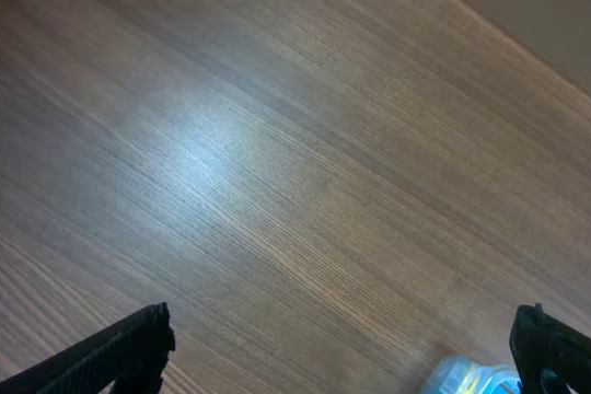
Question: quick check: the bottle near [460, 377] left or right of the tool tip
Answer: right

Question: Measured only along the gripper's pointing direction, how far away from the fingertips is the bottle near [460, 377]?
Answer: 163 mm

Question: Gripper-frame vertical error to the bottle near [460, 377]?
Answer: down: 238 mm

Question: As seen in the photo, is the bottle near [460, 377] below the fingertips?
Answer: yes

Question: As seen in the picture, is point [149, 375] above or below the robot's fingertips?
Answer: below

